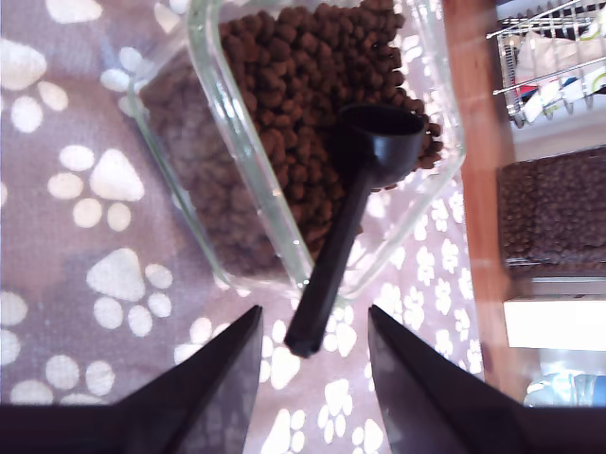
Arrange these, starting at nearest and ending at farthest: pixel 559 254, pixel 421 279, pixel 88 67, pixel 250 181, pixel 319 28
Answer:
pixel 250 181 < pixel 88 67 < pixel 319 28 < pixel 421 279 < pixel 559 254

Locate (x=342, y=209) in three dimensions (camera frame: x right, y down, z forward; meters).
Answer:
(0.013, -0.007, 0.164)

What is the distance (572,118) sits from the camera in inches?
22.17

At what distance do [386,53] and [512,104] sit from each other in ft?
1.284

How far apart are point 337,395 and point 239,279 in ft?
0.354

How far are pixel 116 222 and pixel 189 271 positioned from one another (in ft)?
0.117

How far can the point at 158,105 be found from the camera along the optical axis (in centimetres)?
15.6

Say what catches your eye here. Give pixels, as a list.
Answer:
- spoon [379, 131]

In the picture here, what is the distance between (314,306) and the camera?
12.4cm

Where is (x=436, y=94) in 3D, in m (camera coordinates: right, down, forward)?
(0.079, -0.084, 0.267)

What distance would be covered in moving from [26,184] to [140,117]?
0.157 feet

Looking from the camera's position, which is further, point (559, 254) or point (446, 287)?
point (559, 254)

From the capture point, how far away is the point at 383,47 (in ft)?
0.822

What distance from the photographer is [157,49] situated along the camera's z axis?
0.177 meters

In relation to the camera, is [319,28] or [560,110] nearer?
[319,28]

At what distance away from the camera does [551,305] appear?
0.476 metres

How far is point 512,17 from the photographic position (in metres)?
0.592

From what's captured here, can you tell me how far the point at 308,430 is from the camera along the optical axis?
0.729ft
